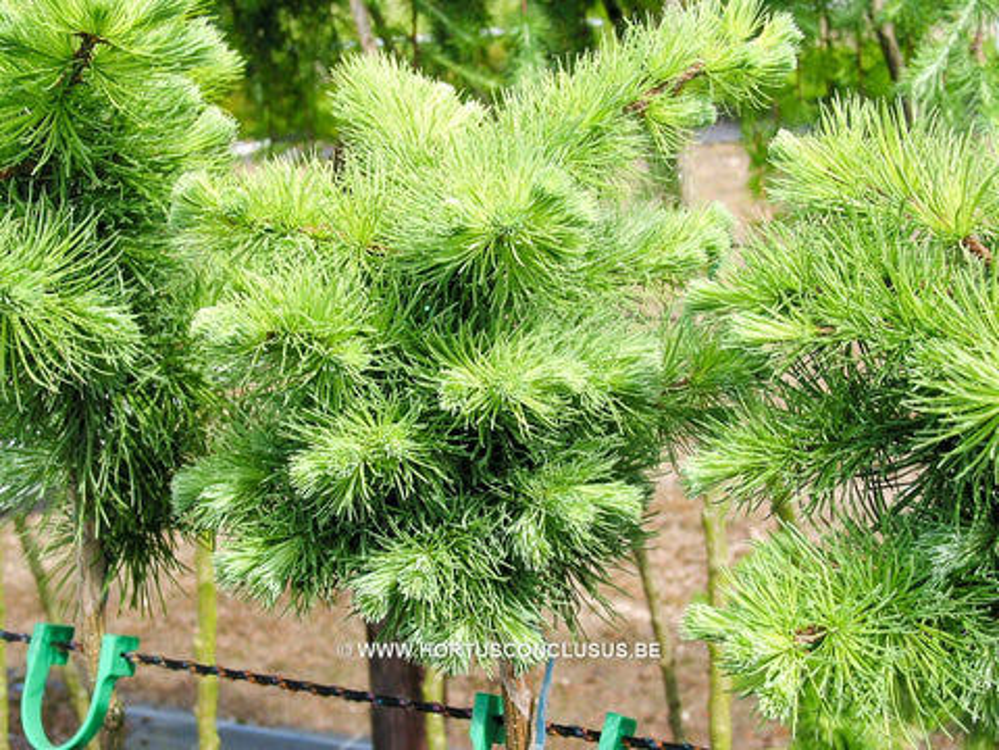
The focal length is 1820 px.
(1) Could you tell me how far apart the bamboo support stake at (664, 644) and the conifer branch at (667, 88) really are? In m, please.
Solution: about 0.66 meters
(2) Which has more distance from the camera: the conifer branch at (667, 88) or the bamboo support stake at (664, 644)?
Solution: the bamboo support stake
(3) Width across the bamboo support stake at (664, 644), please. In m, please.
Solution: about 0.01 meters
